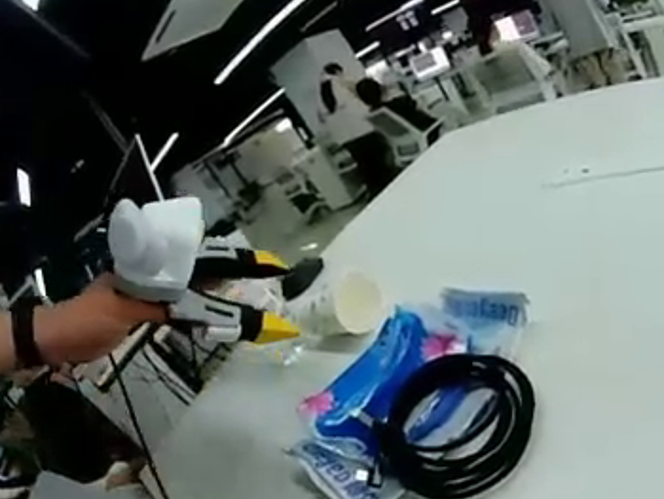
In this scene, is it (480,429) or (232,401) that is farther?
(232,401)

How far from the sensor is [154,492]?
41.2 centimetres

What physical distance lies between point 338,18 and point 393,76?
1.354 m

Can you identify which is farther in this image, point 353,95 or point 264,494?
point 353,95

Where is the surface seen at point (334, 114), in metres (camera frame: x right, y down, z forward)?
(-0.002, -1.160, 3.312)

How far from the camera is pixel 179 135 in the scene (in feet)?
15.729

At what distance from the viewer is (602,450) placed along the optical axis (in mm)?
166

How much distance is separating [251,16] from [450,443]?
456.2cm

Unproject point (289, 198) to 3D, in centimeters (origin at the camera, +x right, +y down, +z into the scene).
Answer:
(-50.7, -61.3, 472.5)

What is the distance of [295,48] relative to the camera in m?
4.424

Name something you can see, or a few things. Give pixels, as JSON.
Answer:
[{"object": "black wristband", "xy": [27, 329]}]

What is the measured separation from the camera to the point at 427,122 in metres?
2.875

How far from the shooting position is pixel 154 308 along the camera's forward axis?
30.9 centimetres

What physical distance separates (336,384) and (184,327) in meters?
0.145

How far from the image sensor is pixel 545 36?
103.96 inches

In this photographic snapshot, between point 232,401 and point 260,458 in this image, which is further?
point 232,401

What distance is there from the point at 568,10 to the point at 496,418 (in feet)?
9.523

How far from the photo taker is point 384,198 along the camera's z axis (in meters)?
0.901
